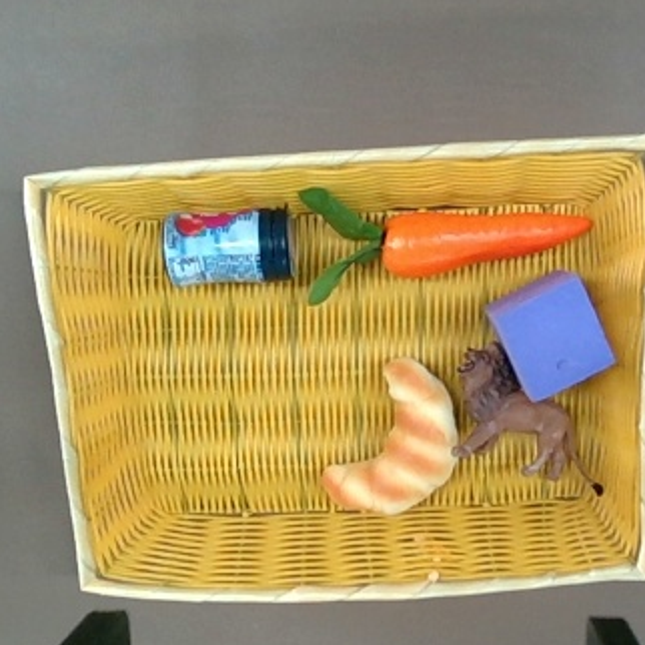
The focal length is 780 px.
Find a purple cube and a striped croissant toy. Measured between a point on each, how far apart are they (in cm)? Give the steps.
Purple cube: pixel (547, 327), depth ≈ 48.6 cm
Striped croissant toy: pixel (415, 463), depth ≈ 52.8 cm
Offset across the image ≈ 12.3 cm
Depth offset = 52.8 − 48.6 = 4.2 cm
Straight-line distance = √(offset across the image² + depth offset²) = √(12.3² + 4.2²) = 13.0 cm
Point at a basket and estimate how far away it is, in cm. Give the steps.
Position in the image: (209, 399)
Edge pixels: (345, 153), (372, 597)
Apparent size = √((372 − 345)² + (597 − 153)²) = 445 px
Physical size ≈ 28.7 cm
Distance from the camera = focal length × physical size / apparent size = 780 × 28.7 / 445 = 50.3 cm
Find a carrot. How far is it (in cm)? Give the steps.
Position in the image: (419, 243)
Edge pixels: (358, 242), (589, 220)
Apparent size = √((589 − 358)² + (242 − 220)²) = 232 px
Physical size ≈ 15.5 cm
Distance from the camera = focal length × physical size / apparent size = 780 × 15.5 / 232 = 52.1 cm
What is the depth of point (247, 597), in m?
0.519
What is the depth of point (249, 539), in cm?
55.7
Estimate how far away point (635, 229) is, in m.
0.490
